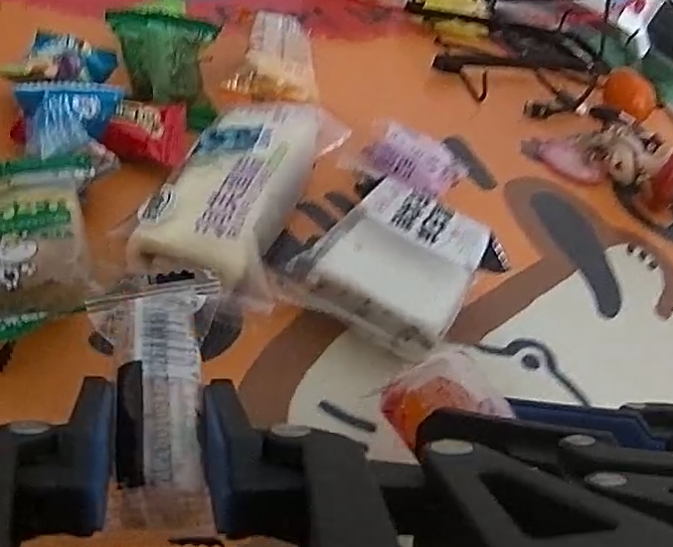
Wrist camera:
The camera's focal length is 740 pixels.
How far does the surface at (x=357, y=367) lie from the point of view of this shot? 24.8 centimeters
Where along the depth axis is the surface at (x=374, y=101), counting from the camera? 41.7 centimeters
What's the depth to the surface at (x=367, y=10)? 54.6 centimeters
